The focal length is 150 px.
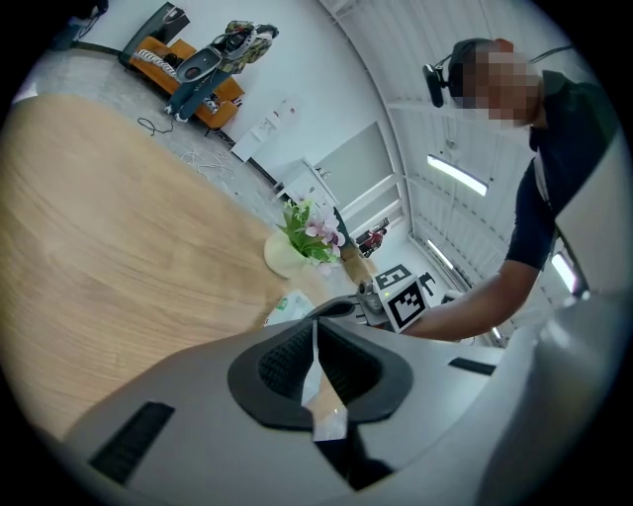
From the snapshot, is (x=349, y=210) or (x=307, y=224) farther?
(x=349, y=210)

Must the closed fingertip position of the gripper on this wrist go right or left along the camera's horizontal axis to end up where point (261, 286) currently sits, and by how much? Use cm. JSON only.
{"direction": "left", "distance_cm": 11.2}

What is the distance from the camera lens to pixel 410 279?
17.6 centimetres

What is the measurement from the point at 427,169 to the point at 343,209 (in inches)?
88.18

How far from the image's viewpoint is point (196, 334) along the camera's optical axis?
141 millimetres

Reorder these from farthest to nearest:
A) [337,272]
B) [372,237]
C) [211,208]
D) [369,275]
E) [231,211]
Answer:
[372,237] → [369,275] → [337,272] → [231,211] → [211,208]

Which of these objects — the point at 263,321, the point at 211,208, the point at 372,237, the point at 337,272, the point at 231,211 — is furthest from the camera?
the point at 372,237

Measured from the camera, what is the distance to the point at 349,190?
11.479 feet

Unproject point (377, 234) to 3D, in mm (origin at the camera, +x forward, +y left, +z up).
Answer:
(4317, -1919, 389)

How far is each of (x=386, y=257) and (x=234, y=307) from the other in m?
5.50

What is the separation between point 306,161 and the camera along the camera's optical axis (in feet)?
8.06

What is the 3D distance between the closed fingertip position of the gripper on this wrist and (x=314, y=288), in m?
0.39

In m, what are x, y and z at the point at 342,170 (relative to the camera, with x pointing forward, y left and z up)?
(3.055, -0.634, 1.701)

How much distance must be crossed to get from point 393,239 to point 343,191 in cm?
268.6

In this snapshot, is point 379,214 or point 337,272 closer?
point 337,272

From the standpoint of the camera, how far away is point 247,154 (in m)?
2.02

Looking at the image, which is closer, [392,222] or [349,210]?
[349,210]

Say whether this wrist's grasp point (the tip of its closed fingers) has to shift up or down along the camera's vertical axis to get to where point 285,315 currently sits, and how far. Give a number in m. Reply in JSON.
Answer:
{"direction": "down", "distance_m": 0.064}

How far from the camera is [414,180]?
3114 millimetres

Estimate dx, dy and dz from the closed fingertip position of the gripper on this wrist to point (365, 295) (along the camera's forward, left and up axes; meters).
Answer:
(0.121, -0.076, -0.026)

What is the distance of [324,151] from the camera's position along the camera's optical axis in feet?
8.59

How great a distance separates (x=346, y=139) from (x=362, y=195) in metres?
1.53

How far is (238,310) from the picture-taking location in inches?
8.28

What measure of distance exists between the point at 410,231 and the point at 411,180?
2.30 metres

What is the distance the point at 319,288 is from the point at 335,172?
311.3 cm

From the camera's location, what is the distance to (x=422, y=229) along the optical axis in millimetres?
4218

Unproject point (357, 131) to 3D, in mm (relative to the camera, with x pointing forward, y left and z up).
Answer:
(2465, -863, 2290)
